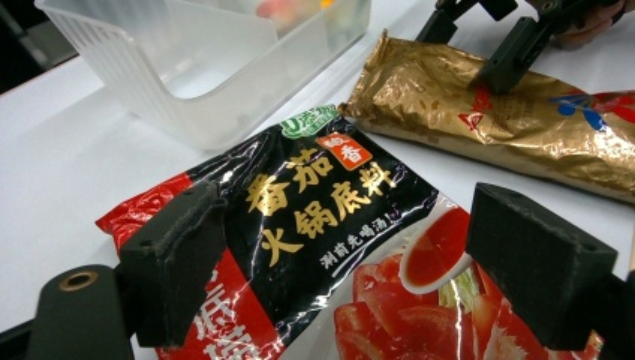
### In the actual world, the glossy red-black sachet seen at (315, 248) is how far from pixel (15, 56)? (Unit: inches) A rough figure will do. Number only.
65

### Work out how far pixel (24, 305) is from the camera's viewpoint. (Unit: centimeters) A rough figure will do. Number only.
17

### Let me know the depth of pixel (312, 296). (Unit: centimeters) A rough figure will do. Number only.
14

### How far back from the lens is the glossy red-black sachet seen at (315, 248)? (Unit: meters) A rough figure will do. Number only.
0.15

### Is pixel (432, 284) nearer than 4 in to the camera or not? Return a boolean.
false

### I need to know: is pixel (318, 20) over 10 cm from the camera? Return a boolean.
true

